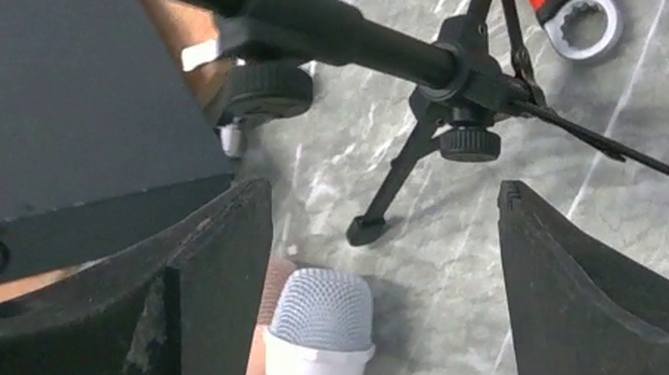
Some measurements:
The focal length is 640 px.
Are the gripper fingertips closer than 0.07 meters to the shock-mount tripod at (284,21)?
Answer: yes
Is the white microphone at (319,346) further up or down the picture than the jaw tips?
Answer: The white microphone at (319,346) is further down in the picture.
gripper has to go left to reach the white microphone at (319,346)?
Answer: yes
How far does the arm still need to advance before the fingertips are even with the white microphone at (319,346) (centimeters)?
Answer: 1.7 centimeters along the approach axis.
